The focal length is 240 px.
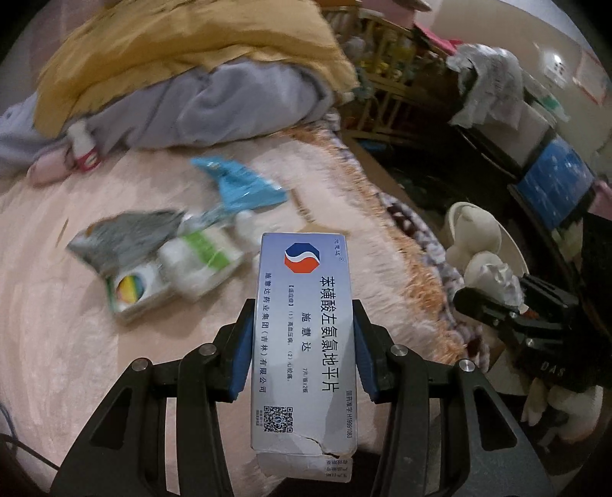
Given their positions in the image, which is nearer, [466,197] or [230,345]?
[230,345]

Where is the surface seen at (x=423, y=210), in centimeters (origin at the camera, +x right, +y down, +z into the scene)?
(66.2, -21.7, 116.5)

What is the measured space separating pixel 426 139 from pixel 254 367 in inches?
59.76

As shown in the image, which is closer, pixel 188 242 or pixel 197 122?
pixel 188 242

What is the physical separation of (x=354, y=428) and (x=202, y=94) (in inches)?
15.16

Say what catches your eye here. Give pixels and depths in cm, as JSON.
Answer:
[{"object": "medicine box", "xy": [301, 344], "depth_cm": 9.8}]

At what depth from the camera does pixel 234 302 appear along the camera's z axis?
0.709ft

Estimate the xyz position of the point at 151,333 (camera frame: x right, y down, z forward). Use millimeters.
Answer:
(-146, 81, 183)

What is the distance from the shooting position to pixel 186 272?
0.183m

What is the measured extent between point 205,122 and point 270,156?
0.117 m

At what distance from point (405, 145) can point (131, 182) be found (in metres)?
1.357

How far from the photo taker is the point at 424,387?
0.057 meters

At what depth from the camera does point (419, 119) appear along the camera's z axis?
1.057 m

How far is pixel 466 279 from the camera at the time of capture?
137mm

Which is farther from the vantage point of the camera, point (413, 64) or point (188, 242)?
point (413, 64)

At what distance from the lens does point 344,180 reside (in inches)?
13.04

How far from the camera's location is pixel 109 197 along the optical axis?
0.268m

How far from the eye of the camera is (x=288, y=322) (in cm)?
10.2
